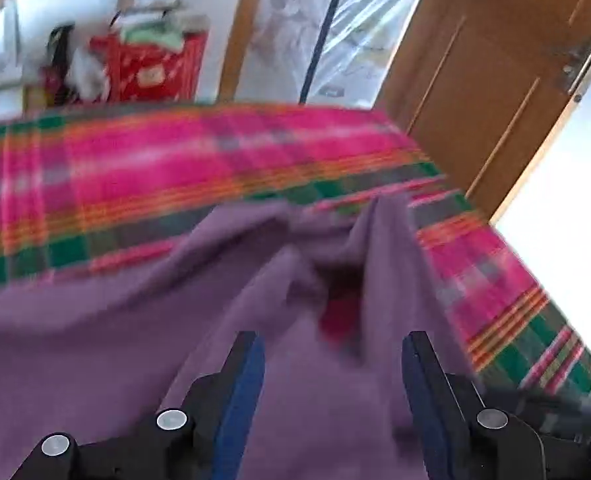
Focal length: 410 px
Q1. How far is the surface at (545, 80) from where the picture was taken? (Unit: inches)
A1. approximately 36.3 in

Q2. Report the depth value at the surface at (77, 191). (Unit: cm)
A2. approximately 36.4 cm

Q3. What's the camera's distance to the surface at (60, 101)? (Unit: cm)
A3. approximately 111.9 cm

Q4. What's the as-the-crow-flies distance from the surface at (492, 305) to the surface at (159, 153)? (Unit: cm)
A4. approximately 41.1 cm

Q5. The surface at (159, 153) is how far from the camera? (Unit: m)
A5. approximately 0.437 m

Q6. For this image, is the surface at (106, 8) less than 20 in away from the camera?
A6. no

